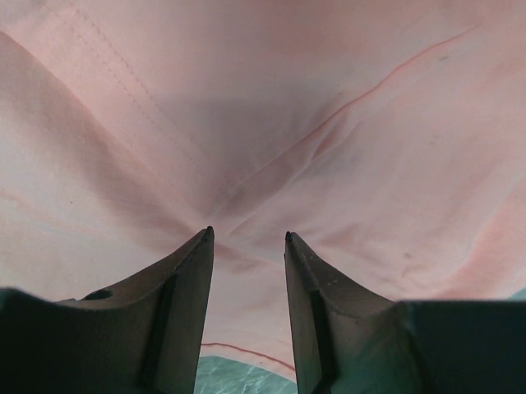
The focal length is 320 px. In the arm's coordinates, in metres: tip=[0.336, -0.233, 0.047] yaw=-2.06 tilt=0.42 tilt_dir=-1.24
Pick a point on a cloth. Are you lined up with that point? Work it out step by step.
Cloth: at (358, 126)
Going straight down, the gripper lands at: (233, 197)
Error right in the picture ≈ 0.068 m
Error up in the picture ≈ 0.035 m
Picture right, in the arm's axes = (cos(yaw), sin(yaw)) = (cos(-2.06), sin(-2.06)) = (-0.470, -0.883)
Picture up, in the arm's axes = (-sin(yaw), cos(yaw)) = (0.883, -0.470)
Move = error right × picture right + error up × picture up = 0.068 × (-0.470, -0.883) + 0.035 × (0.883, -0.470) = (-0.001, -0.076) m
Target = tip + move = (0.336, -0.233) + (-0.001, -0.076) = (0.335, -0.309) m
Distance to move = √((-0.001)² + (-0.076)²) = 0.076 m
Lined up (within 0.02 m)? 0.076 ≥ 0.02, so no
